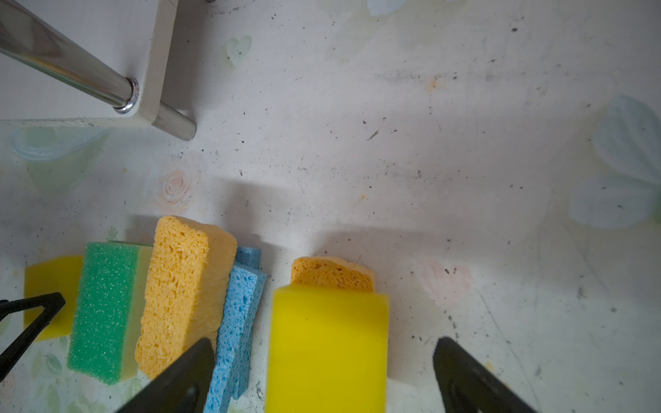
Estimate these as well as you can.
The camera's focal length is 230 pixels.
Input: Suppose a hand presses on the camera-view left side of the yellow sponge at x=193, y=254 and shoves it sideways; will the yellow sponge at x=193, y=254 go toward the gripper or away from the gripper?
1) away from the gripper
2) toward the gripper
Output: 2
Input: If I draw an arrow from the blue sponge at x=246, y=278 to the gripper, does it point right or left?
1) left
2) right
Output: 2
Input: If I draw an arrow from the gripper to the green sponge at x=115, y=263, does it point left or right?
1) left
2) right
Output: 1
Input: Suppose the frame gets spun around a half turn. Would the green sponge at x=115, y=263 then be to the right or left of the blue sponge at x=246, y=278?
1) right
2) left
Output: 1
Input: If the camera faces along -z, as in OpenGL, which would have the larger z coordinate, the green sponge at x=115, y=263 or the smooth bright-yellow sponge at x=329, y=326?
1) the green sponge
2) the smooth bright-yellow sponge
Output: 2
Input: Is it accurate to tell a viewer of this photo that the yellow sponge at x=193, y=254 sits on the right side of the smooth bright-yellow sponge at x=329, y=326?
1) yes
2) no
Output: 2
